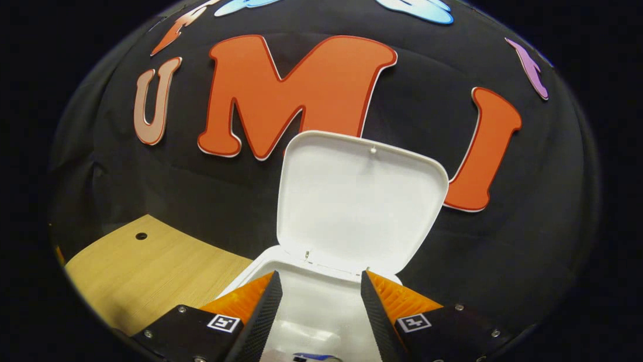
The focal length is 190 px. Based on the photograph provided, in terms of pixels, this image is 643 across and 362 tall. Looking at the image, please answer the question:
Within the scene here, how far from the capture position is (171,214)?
489mm

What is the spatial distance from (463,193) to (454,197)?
0.023 m

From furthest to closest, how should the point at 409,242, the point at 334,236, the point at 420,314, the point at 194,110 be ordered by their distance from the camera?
the point at 194,110 → the point at 334,236 → the point at 409,242 → the point at 420,314

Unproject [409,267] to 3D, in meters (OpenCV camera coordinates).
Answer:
(0.230, 0.249, 0.394)

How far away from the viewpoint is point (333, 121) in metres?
0.283

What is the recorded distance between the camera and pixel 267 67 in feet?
0.816

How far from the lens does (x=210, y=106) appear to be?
287mm

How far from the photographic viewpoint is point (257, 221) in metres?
0.407

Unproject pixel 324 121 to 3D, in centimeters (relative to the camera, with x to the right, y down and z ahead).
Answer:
(0.5, -10.7, 28.5)

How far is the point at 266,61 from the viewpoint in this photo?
0.801 ft

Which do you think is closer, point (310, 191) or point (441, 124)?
point (310, 191)

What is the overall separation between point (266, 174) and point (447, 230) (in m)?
0.408

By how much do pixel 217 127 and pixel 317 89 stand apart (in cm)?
20.4

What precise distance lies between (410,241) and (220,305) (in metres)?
0.204

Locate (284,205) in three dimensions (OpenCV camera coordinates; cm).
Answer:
(-4.6, 3.5, 22.9)

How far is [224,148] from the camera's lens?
32.7 cm

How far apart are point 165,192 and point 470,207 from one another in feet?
2.741

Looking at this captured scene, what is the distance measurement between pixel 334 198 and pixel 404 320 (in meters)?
0.162

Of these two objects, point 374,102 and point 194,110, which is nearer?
point 374,102

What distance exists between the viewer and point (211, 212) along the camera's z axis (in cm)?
43.0

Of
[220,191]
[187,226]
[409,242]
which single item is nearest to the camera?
[409,242]

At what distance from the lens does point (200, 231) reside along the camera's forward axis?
1.608 feet

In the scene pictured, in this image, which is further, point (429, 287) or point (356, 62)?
point (429, 287)
